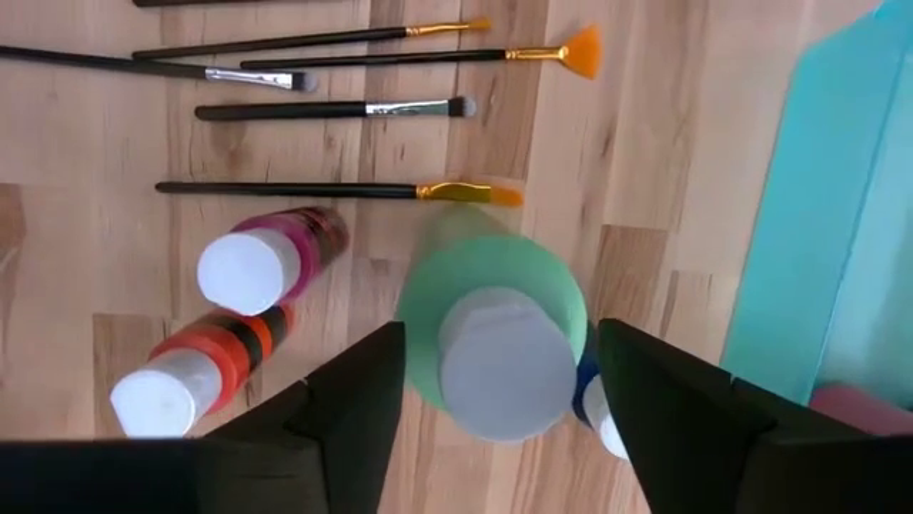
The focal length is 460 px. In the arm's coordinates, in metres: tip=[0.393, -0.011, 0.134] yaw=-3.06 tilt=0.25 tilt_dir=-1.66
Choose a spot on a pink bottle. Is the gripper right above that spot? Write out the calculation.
Pink bottle: pixel (257, 260)
Where the gripper would land: (510, 335)
Offset right in the image ≈ -0.074 m
Offset up in the image ≈ 0.013 m
Image right, in the arm's axes = (cos(yaw), sin(yaw)) = (cos(-3.06), sin(-3.06)) = (-0.997, -0.082)
Image up, in the arm's axes = (-sin(yaw), cos(yaw)) = (0.082, -0.997)
Move = offset right × image right + offset up × image up = -0.074 × (-0.997, -0.082) + 0.013 × (0.082, -0.997) = (0.075, -0.007) m
Target = tip + move = (0.393, -0.011) + (0.075, -0.007) = (0.468, -0.018) m
Length of the move = √(0.075² + (-0.007)²) = 0.075 m
Lined up (within 0.02 m)? 0.075 ≥ 0.02, so no
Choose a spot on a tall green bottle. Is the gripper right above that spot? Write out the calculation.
Tall green bottle: pixel (491, 336)
Where the gripper would land: (510, 335)
Offset right in the image ≈ -0.007 m
Offset up in the image ≈ 0.006 m
Image right, in the arm's axes = (cos(yaw), sin(yaw)) = (cos(-3.06), sin(-3.06)) = (-0.997, -0.082)
Image up, in the arm's axes = (-sin(yaw), cos(yaw)) = (0.082, -0.997)
Move = offset right × image right + offset up × image up = -0.007 × (-0.997, -0.082) + 0.006 × (0.082, -0.997) = (0.007, -0.005) m
Target = tip + move = (0.393, -0.011) + (0.007, -0.005) = (0.400, -0.016) m
Length of the move = √(0.007² + (-0.005)²) = 0.009 m
Lined up (within 0.02 m)? 0.009 < 0.02, so yes
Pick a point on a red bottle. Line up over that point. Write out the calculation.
Red bottle: pixel (193, 374)
Where the gripper would land: (510, 335)
Offset right in the image ≈ -0.101 m
Offset up in the image ≈ -0.026 m
Image right, in the arm's axes = (cos(yaw), sin(yaw)) = (cos(-3.06), sin(-3.06)) = (-0.997, -0.082)
Image up, in the arm's axes = (-sin(yaw), cos(yaw)) = (0.082, -0.997)
Move = offset right × image right + offset up × image up = -0.101 × (-0.997, -0.082) + (-0.026) × (0.082, -0.997) = (0.099, 0.034) m
Target = tip + move = (0.393, -0.011) + (0.099, 0.034) = (0.492, 0.023) m
Length of the move = √(0.099² + 0.034²) = 0.105 m
Already lined up (within 0.02 m)? 0.105 ≥ 0.02, so no
